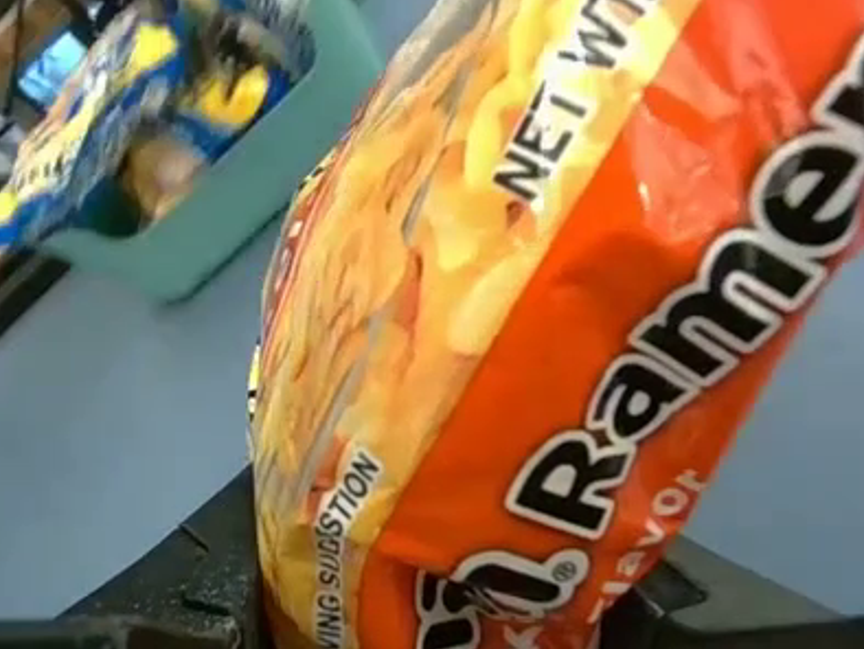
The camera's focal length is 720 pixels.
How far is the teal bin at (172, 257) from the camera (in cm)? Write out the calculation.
Actual size ≈ 17.6 cm
Edges: (113, 275), (363, 23)
Size in the image = √((363 − 113)² + (275 − 23)²) = 355 px
Depth = focal length × actual size ÷ size in the image = 720 × 17.6 ÷ 355 = 35.7 cm
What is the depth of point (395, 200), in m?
0.066
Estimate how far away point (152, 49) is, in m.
0.317
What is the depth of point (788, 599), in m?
0.064
